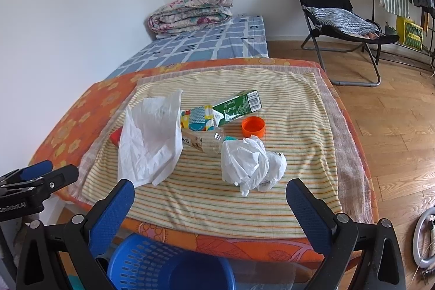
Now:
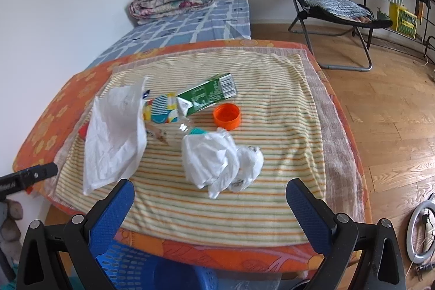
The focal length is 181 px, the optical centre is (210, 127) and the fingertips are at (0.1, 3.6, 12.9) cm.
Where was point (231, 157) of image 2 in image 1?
[263, 159]
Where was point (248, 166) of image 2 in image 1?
[274, 169]
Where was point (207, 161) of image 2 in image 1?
[243, 162]
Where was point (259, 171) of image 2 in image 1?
[283, 173]
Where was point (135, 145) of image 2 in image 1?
[172, 150]
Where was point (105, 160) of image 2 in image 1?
[142, 163]
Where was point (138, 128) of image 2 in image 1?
[176, 135]
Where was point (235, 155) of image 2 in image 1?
[266, 157]
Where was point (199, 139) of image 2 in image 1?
[236, 144]
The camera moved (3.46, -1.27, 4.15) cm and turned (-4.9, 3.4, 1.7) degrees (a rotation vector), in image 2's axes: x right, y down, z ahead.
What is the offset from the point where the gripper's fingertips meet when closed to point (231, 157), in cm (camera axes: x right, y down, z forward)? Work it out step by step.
Match in image 1: (263, 159)
Lens distortion: too large to triangulate
Depth ≈ 19.7 cm
Right of the camera = (x - centre x) · depth / focal length = (231 - 210) · 19.7 / 181 = 2.3 cm
Down from the camera = (y - centre y) · depth / focal length = (157 - 127) · 19.7 / 181 = 3.3 cm
From the fingertips = (right, down, depth) - fingertips = (2.3, 3.3, 19.7) - (0.1, 3.6, 12.9) = (2.2, -0.3, 6.8) cm
Would the fingertips close on that exact spot? no
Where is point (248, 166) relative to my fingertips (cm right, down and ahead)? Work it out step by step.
Match in image 1: (274, 169)
Lens distortion: too large to triangulate
Depth ≈ 22.4 cm
Right of the camera ≈ 4.8 cm
Down from the camera ≈ 5.0 cm
From the fingertips = (right, down, depth) - fingertips = (4.8, 5.0, 22.4) - (0.1, 3.6, 12.9) = (4.7, 1.4, 9.5) cm
Would the fingertips close on that exact spot? no
